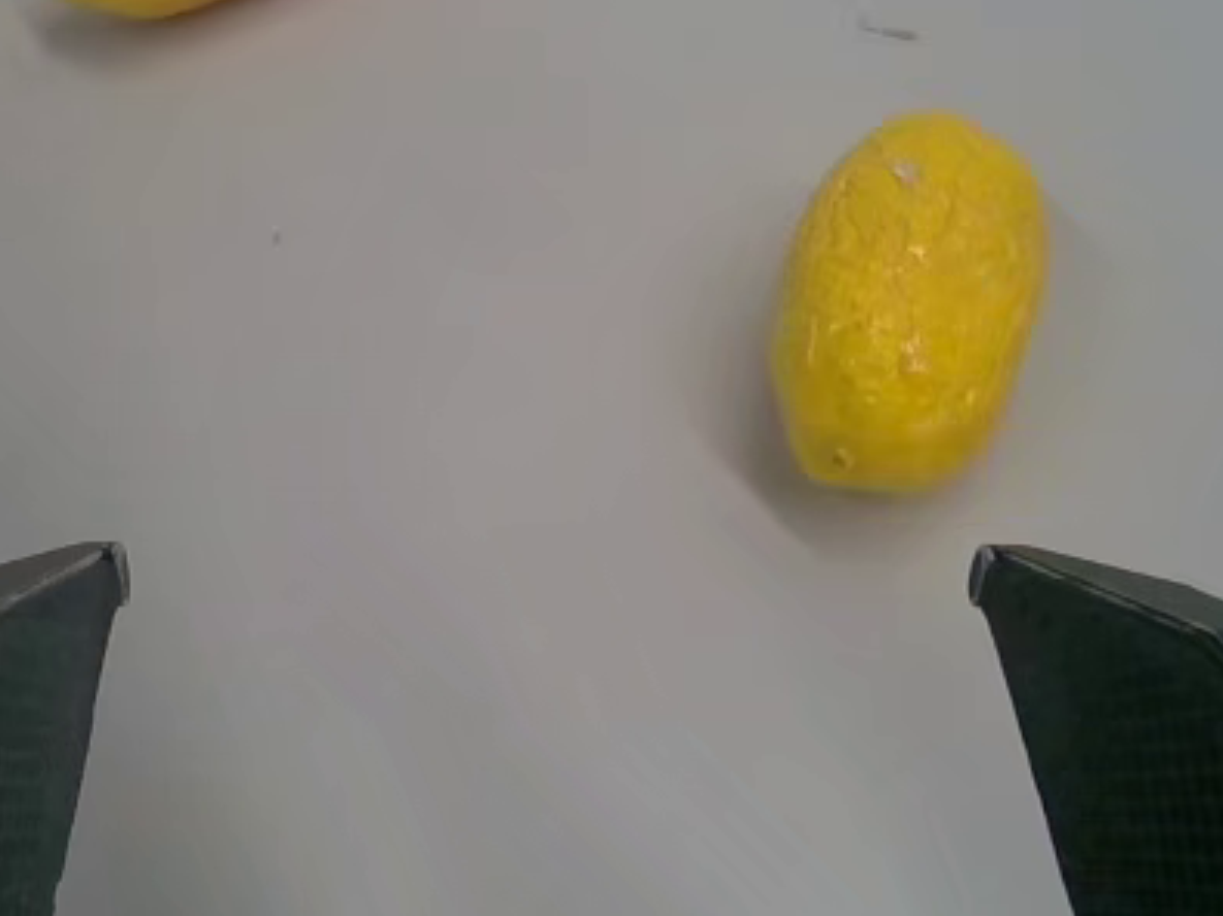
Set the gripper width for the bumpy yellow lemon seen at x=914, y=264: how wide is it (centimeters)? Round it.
4 cm

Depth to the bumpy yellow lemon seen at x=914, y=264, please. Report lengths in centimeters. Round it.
21 cm

